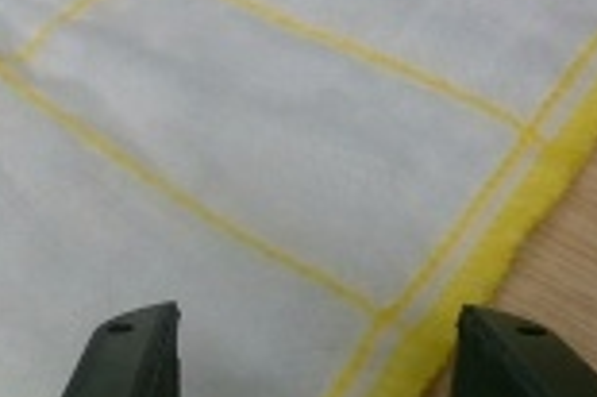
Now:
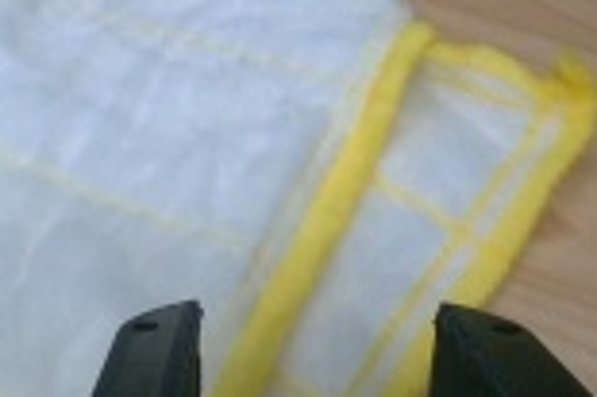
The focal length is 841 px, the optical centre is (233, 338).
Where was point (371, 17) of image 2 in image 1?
out of view
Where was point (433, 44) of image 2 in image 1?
out of view
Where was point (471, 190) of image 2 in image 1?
out of view
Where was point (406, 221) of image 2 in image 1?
out of view
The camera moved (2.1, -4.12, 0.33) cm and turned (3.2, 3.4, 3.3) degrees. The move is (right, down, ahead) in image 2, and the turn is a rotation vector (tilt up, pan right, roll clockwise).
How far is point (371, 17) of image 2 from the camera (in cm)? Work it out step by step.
Match in image 1: out of view, so can't triangulate
Depth ≈ 17.9 cm
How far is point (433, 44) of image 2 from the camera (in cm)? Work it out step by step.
Match in image 1: out of view, so can't triangulate
Depth ≈ 18.1 cm
